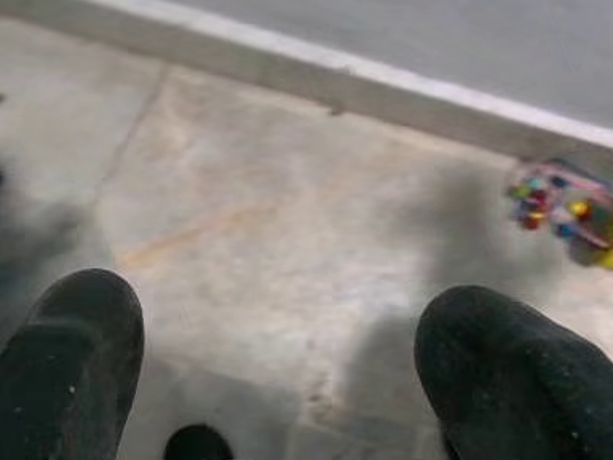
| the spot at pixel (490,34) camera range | 0.508 meters |
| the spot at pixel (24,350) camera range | 0.067 meters |
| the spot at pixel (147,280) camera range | 0.625 meters |
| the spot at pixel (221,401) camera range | 0.617 meters |
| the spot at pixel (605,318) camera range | 0.690 meters |
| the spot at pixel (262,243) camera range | 0.648 meters |
